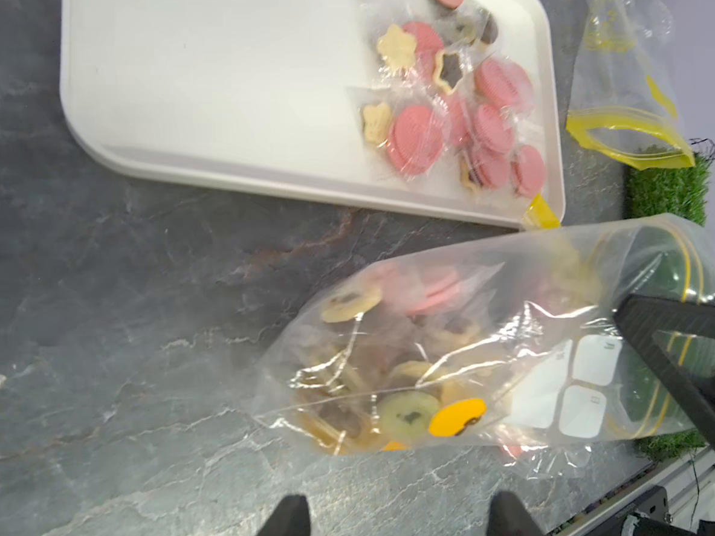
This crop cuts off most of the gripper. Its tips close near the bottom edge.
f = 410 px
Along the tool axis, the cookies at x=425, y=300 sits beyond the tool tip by 8.9 centimeters.
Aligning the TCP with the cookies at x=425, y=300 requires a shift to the right.
